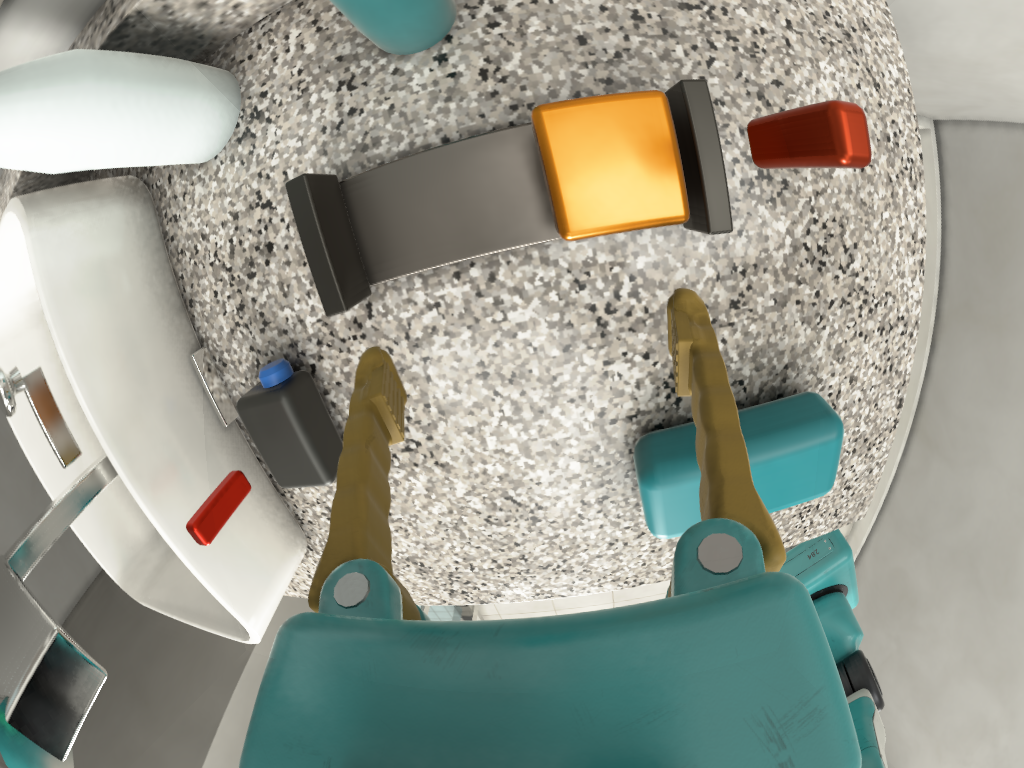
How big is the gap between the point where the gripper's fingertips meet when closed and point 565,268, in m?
0.078

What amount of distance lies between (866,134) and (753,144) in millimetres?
46

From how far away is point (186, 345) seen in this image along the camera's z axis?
246 millimetres

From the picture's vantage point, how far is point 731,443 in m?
0.087

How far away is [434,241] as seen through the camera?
0.702 ft

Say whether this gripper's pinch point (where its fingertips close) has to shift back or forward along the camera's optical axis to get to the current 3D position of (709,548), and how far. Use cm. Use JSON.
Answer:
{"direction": "back", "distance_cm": 11.2}

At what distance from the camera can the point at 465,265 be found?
0.759ft

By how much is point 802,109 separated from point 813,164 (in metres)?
0.016

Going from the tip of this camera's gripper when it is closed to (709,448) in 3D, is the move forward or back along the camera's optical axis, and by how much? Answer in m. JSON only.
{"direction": "back", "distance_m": 0.086}

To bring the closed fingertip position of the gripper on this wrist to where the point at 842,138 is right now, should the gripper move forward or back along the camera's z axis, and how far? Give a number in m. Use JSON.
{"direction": "back", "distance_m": 0.119}

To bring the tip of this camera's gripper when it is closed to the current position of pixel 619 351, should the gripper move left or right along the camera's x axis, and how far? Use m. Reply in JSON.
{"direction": "right", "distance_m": 0.063}

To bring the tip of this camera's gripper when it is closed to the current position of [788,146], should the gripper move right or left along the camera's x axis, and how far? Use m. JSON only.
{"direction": "right", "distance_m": 0.071}

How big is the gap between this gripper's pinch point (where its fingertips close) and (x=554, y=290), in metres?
0.074

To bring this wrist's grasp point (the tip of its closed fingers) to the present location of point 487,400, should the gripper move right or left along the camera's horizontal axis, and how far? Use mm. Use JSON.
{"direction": "left", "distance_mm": 25}

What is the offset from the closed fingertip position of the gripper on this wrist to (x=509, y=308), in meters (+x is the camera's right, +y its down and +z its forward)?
(-0.009, -0.030, 0.066)

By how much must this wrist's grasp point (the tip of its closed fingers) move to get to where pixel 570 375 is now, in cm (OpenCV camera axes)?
(3.1, 1.1, 8.4)

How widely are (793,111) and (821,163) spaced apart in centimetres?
1.8

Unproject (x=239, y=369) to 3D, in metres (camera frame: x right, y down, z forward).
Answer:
(-0.227, -0.012, 0.274)

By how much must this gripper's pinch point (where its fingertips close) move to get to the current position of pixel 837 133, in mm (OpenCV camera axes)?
(70, -43, -119)

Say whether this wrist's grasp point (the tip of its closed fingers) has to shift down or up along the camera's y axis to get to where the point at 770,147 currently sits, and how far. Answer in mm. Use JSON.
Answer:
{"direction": "up", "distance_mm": 55}
